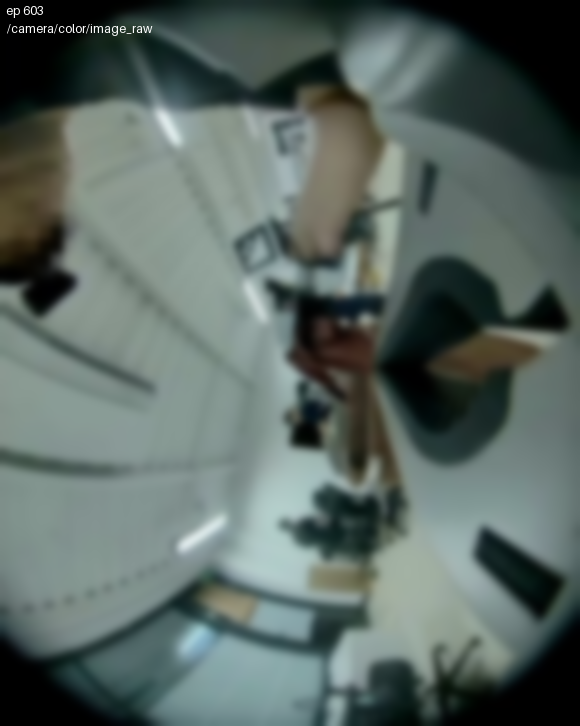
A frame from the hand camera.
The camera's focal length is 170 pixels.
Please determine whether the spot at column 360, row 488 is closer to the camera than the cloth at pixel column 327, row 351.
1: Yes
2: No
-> 2
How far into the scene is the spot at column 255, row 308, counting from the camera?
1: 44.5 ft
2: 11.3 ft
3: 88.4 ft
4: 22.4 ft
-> 2
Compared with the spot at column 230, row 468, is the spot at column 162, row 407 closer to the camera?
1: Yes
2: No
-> 1
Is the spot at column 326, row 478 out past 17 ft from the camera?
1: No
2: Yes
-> 1
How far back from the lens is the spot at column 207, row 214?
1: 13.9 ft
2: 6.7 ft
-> 2
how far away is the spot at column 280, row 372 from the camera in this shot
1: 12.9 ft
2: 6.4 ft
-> 1
